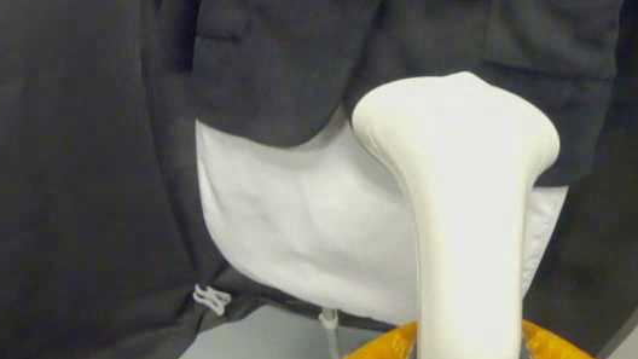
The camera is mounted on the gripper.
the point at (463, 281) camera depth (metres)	0.11
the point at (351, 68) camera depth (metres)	0.24
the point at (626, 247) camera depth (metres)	0.27
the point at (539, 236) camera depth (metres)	0.24
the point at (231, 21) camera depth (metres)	0.28
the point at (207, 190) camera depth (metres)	0.36
